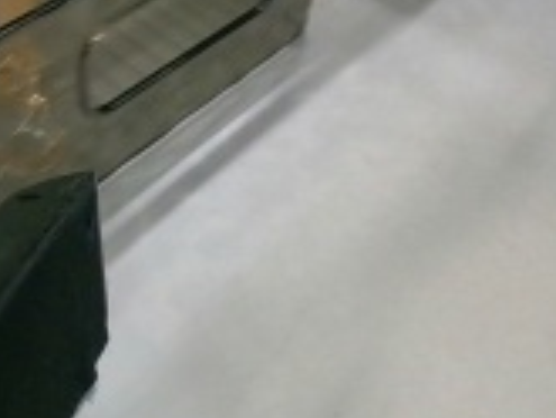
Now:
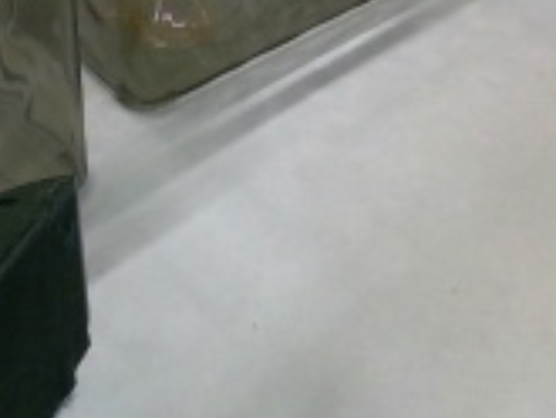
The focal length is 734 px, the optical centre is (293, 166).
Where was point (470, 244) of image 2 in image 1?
[353, 356]
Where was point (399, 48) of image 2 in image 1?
[277, 130]
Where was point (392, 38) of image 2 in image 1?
[269, 118]
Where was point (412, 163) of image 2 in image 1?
[293, 267]
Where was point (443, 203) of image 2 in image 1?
[325, 311]
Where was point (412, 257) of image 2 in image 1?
[295, 381]
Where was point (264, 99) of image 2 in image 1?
[136, 211]
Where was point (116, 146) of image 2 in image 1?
out of view
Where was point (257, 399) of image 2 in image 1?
out of view
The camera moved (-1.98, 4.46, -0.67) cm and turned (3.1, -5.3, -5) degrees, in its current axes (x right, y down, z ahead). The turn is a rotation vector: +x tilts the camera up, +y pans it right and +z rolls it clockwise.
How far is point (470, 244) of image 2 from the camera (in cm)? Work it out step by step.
Match in image 1: (353, 356)
Lens distortion: small
Corrected for the turn = (353, 356) rotated by (-3.1, 5.3, 5) degrees = (404, 409)
Parallax in y = 409 − 244 = 165 px
Pixels from centre = 409 − 166 = 243 px
Depth = (focal length × move down − pixels from centre × move ahead) / parallax = (734 × 4.46 − 243 × (-0.67)) / 165 = (3273.64 − (-162.81)) / 165 = 3436.45 / 165 = 20.8 cm
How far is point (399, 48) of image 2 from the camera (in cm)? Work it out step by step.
Match in image 1: (277, 130)
Lens distortion: small
Corrected for the turn = (277, 130) rotated by (-3.1, 5.3, 5) degrees = (346, 171)
Parallax in y = 171 − 48 = 123 px
Pixels from centre = 171 − 166 = 5 px
Depth = (focal length × move down − pixels from centre × move ahead) / parallax = (734 × 4.46 − 5 × (-0.67)) / 123 = (3273.64 − (-3.35)) / 123 = 3276.99 / 123 = 26.6 cm
